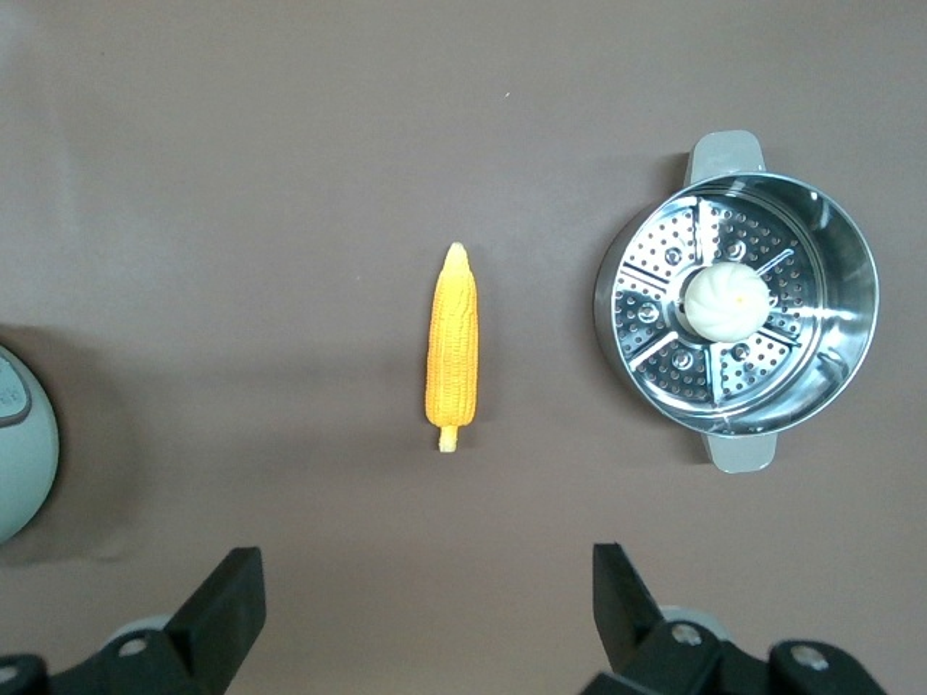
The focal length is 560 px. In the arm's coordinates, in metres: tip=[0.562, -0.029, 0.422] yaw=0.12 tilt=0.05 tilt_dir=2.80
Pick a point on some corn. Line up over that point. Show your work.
Corn: at (455, 332)
Spot straight below the gripper: (468, 373)
Error right in the image ≈ -0.011 m
Error up in the image ≈ 0.040 m
Image right, in the arm's axes = (cos(yaw), sin(yaw)) = (cos(0.12), sin(0.12)) = (0.993, 0.120)
Image up, in the arm's axes = (-sin(yaw), cos(yaw)) = (-0.120, 0.993)
Move = error right × image right + error up × image up = -0.011 × (0.993, 0.120) + 0.040 × (-0.120, 0.993) = (-0.016, 0.038) m
New position = tip + move = (0.562, -0.029) + (-0.016, 0.038) = (0.546, 0.009) m
Distance to move = √((-0.016)² + 0.038²) = 0.041 m
Lined up to begin with (within 0.02 m)? 0.041 ≥ 0.02, so no
